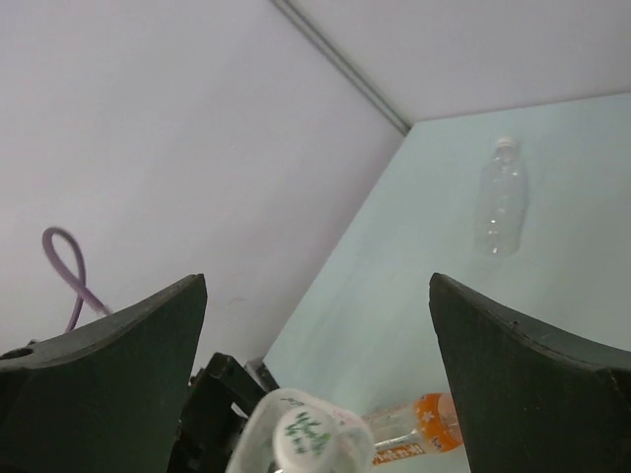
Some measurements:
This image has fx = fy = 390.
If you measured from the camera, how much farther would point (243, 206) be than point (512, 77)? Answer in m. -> 0.218
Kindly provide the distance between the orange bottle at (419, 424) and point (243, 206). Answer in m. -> 0.604
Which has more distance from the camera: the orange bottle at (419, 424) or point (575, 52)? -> point (575, 52)
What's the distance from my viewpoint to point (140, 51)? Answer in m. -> 0.750
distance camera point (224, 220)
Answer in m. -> 0.877
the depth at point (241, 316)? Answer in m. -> 0.932
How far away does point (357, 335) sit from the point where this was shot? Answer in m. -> 0.710
